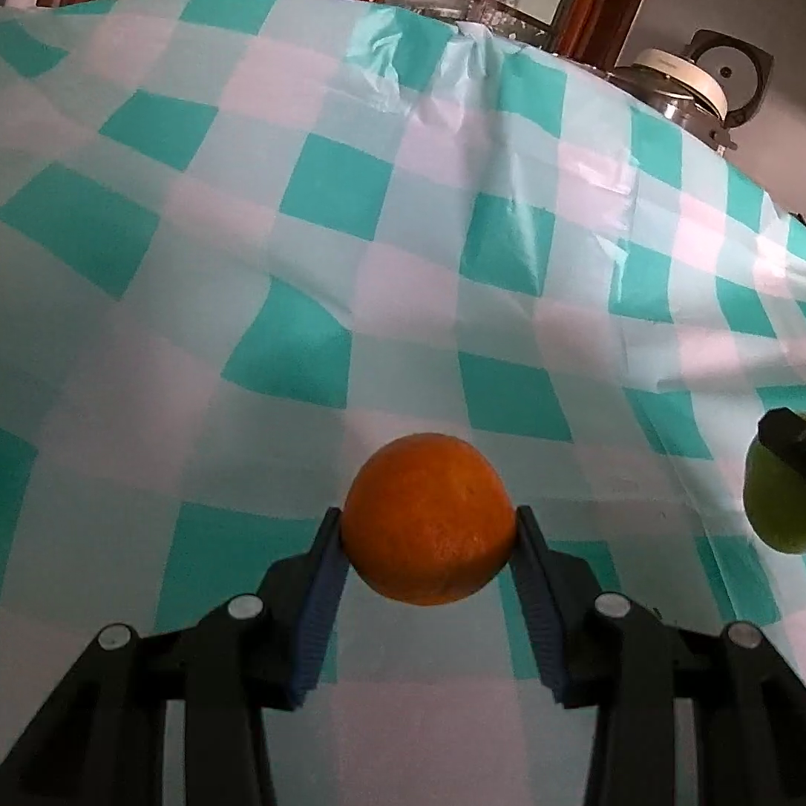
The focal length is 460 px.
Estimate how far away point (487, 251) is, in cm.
27.0
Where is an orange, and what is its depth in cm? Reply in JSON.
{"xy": [427, 513], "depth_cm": 9.6}
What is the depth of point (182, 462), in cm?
14.3
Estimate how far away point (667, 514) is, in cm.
20.0
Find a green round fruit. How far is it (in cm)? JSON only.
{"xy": [790, 513], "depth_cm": 13.6}
